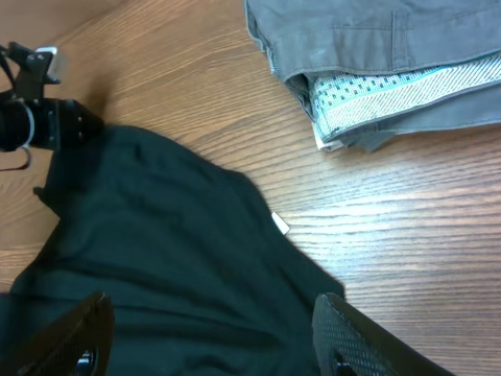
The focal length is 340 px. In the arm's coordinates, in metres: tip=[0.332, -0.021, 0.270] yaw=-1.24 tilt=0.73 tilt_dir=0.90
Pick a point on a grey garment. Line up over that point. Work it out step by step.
Grey garment: at (359, 37)
Going straight down, the gripper lands at: (333, 264)
Offset right in the picture ≈ 0.040 m
Offset up in the picture ≈ 0.176 m
Picture right, in the arm's axes = (cos(yaw), sin(yaw)) = (cos(-1.24), sin(-1.24)) = (0.325, -0.946)
Picture up, in the arm's axes = (-sin(yaw), cos(yaw)) = (0.946, 0.325)
Move = offset right * picture right + offset up * picture up = 0.040 * (0.325, -0.946) + 0.176 * (0.946, 0.325) = (0.179, 0.019) m
New position = tip + move = (0.332, -0.021) + (0.179, 0.019) = (0.511, -0.002) m
Distance to move = sqrt(0.179^2 + 0.019^2) = 0.180 m
Lined up to begin with (within 0.02 m)? 0.180 >= 0.02, so no
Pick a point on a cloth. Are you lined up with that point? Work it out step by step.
Cloth: at (167, 240)
Going straight down, the gripper lands at: (333, 264)
Offset right in the picture ≈ -0.201 m
Offset up in the picture ≈ 0.024 m
Picture right, in the arm's axes = (cos(yaw), sin(yaw)) = (cos(-1.24), sin(-1.24)) = (0.325, -0.946)
Picture up, in the arm's axes = (-sin(yaw), cos(yaw)) = (0.946, 0.325)
Move = offset right * picture right + offset up * picture up = -0.201 * (0.325, -0.946) + 0.024 * (0.946, 0.325) = (-0.043, 0.198) m
New position = tip + move = (0.332, -0.021) + (-0.043, 0.198) = (0.289, 0.177) m
Distance to move = sqrt((-0.043)^2 + 0.198^2) = 0.203 m
Lined up (within 0.02 m)? 0.203 >= 0.02, so no
